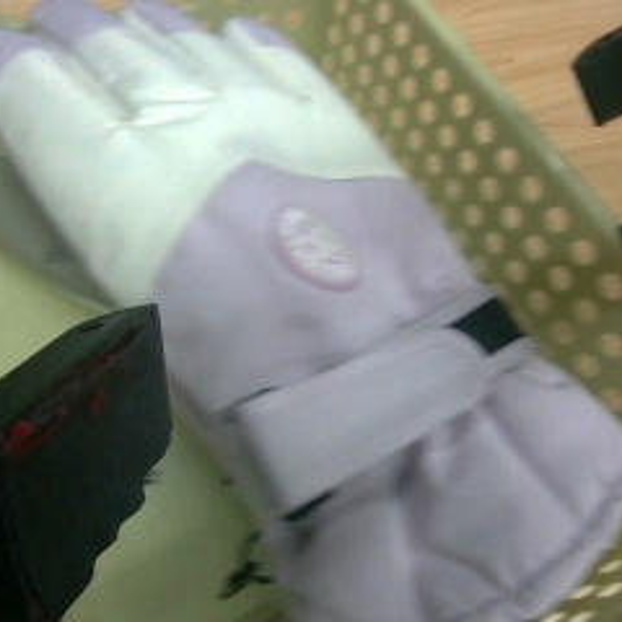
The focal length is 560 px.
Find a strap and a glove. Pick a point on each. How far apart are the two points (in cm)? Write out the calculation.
Strap: pixel (327, 423), depth ≈ 13.5 cm
Glove: pixel (439, 472), depth ≈ 14.7 cm
Gap across the image ≈ 3.2 cm
Depth gap = 14.7 − 13.5 = 1.2 cm
Distance = √(gap across the image² + depth gap²) = √(3.2² + 1.2²) = 3.4 cm
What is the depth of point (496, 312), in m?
0.17
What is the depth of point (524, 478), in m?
0.15
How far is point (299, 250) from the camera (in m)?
0.15
